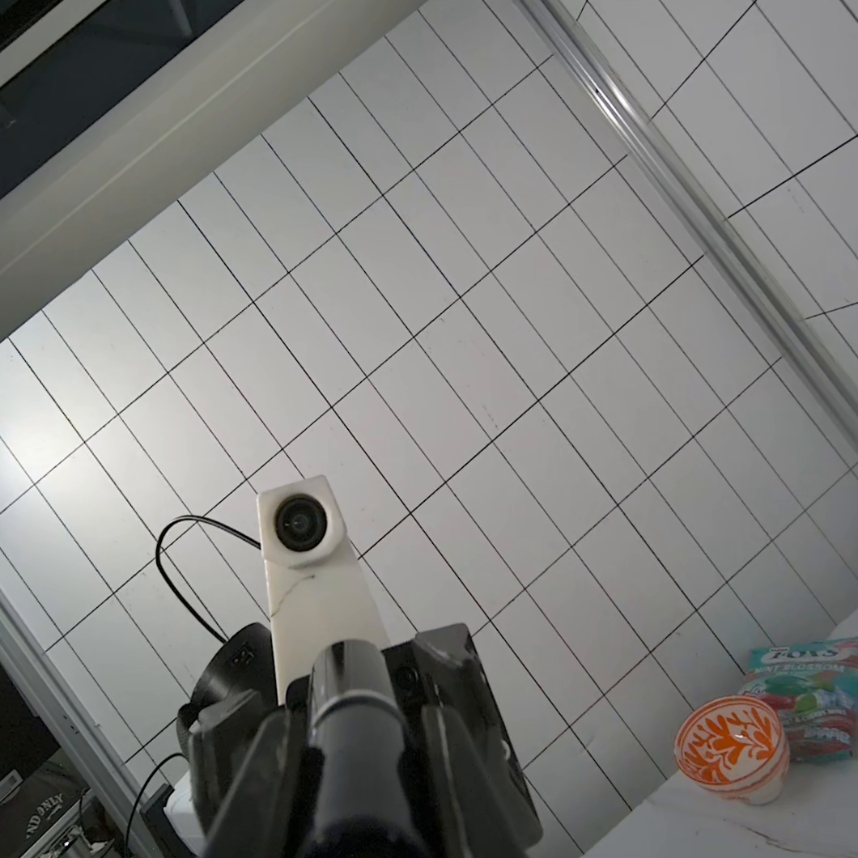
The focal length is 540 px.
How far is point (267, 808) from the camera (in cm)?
7.0
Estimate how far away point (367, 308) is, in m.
0.738
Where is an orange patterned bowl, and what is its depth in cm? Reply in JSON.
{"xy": [731, 741], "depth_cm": 60.4}
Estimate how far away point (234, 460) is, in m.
0.727
